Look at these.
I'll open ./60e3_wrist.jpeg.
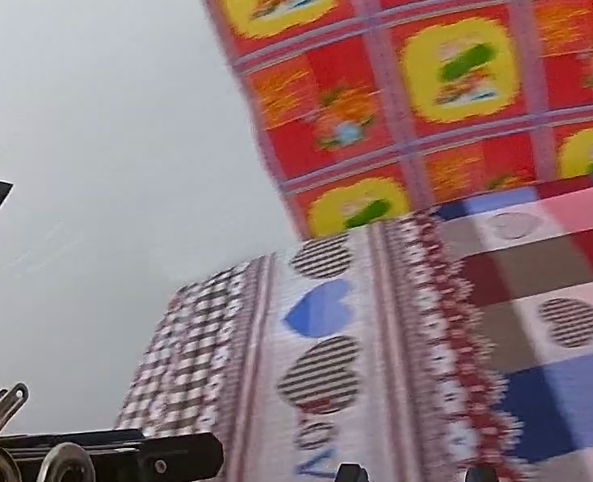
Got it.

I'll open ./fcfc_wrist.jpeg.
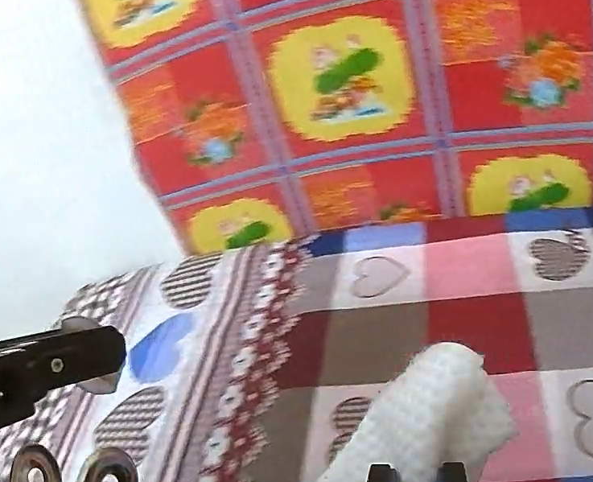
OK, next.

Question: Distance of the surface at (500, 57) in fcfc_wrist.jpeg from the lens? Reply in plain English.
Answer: In camera coordinates, the surface at (500, 57) in fcfc_wrist.jpeg has a depth of 36.5 cm.

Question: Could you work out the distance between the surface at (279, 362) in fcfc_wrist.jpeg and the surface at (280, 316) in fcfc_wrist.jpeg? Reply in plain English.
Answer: The segment joining the surface at (279, 362) in fcfc_wrist.jpeg and the surface at (280, 316) in fcfc_wrist.jpeg has a length of 5.4 cm.

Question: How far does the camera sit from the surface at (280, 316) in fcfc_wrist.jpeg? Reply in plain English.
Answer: The distance between the lens and the surface at (280, 316) in fcfc_wrist.jpeg is 41.5 cm.

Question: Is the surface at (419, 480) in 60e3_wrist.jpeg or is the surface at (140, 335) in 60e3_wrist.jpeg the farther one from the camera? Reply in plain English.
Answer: Of the two, the surface at (419, 480) in 60e3_wrist.jpeg and the surface at (140, 335) in 60e3_wrist.jpeg, the farther is the surface at (140, 335) in 60e3_wrist.jpeg.

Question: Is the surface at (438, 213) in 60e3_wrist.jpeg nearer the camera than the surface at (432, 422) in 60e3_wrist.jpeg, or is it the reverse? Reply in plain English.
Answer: Comparing how far the surface at (438, 213) in 60e3_wrist.jpeg and the surface at (432, 422) in 60e3_wrist.jpeg are from the camera, the nearer is the surface at (432, 422) in 60e3_wrist.jpeg.

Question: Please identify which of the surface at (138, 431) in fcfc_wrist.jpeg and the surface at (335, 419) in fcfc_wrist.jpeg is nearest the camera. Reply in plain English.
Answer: Of the two, the surface at (138, 431) in fcfc_wrist.jpeg and the surface at (335, 419) in fcfc_wrist.jpeg, the one nearest the camera is the surface at (335, 419) in fcfc_wrist.jpeg.

